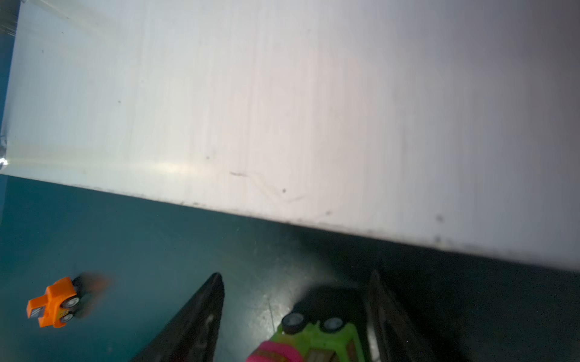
What is the two-direction offset between the gripper axis and the magenta-and-green car at pixel (316, 338)? Give it in millimetres. No need to be exact. Return JSON. Use signs: + is left and up.
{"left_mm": -12, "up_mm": -19}

